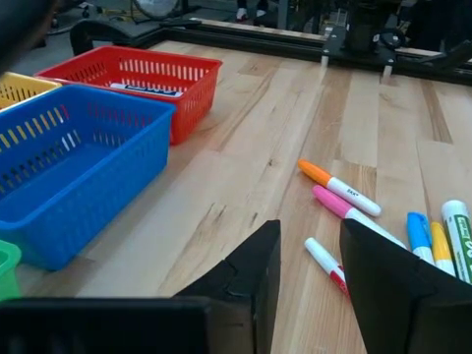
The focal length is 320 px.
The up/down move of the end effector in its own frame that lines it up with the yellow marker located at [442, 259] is 70 mm down.
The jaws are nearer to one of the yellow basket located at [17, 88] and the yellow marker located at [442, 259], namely the yellow marker.
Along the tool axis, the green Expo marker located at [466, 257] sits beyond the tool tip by 86 mm.
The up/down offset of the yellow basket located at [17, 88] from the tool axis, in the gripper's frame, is 36 mm up.
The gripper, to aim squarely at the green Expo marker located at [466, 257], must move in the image down.
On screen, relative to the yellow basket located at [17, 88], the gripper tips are lower.
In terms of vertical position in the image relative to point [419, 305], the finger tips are further up.
